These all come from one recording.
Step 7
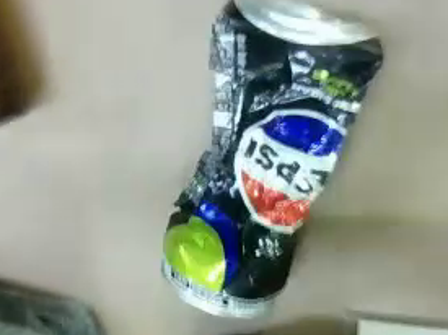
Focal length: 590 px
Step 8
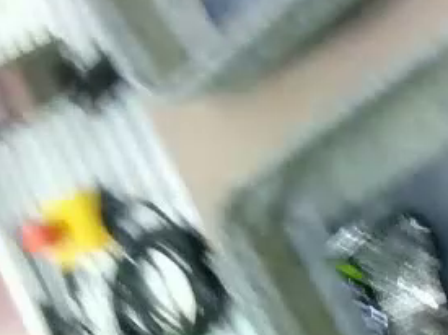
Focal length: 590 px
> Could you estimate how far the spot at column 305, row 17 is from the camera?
31.2cm, roughly.
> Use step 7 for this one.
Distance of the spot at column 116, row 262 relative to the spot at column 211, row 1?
14.1cm or so.
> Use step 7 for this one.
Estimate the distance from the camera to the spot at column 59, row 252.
It's 30.6cm away.
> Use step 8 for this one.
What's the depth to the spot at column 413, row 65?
The spot at column 413, row 65 sits about 26.6cm away.
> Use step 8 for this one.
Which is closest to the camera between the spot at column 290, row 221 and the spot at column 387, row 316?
The nearer one is the spot at column 387, row 316.
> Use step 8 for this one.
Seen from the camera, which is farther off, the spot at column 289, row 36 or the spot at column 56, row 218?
It's the spot at column 56, row 218.
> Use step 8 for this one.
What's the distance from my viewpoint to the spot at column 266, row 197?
It's 35.2cm away.
